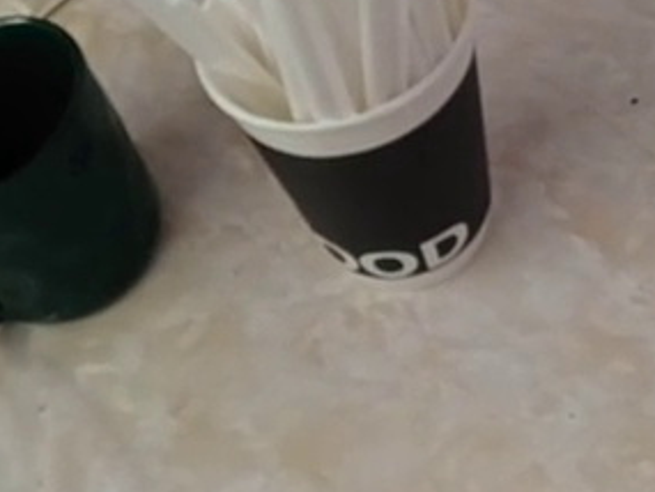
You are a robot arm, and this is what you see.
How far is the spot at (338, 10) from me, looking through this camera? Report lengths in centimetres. It's 27.7 centimetres away.
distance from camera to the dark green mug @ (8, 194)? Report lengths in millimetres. It's about 383 millimetres away.
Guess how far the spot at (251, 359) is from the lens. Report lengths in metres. The spot at (251, 359) sits about 0.420 metres away.
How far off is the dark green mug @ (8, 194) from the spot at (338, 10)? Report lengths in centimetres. Just about 15.6 centimetres.
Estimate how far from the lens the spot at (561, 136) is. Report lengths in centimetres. It's about 43.9 centimetres away.
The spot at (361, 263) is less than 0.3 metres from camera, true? No.
